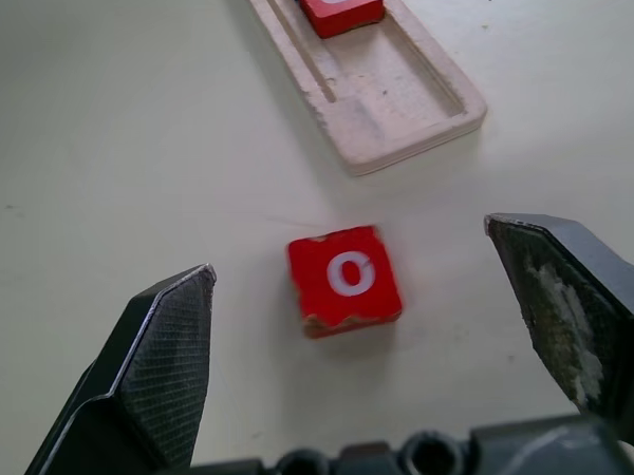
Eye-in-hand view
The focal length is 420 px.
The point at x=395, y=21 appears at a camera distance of 18.0 centimetres.
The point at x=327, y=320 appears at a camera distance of 12.2 centimetres.
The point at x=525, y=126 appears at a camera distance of 15.9 centimetres.
